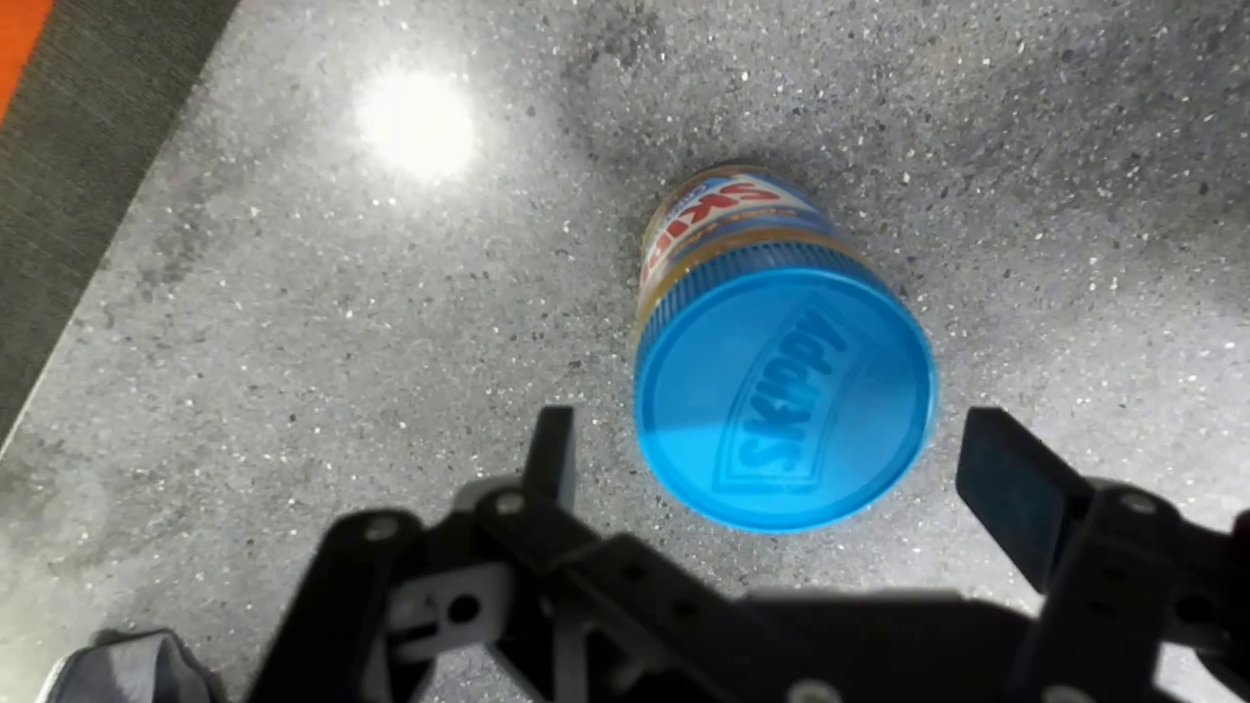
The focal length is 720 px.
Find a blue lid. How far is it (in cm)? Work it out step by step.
Position in the image: (787, 374)
Endpoints: (635, 387), (937, 387)
Apparent span = 937 − 635 = 302 px
Actual span ≈ 6.9 cm
Depth = focal length × actual span / apparent span = 720 × 6.9 / 302 = 16.5 cm
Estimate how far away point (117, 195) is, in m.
1.260
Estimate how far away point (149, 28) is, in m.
1.146
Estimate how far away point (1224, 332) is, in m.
0.295
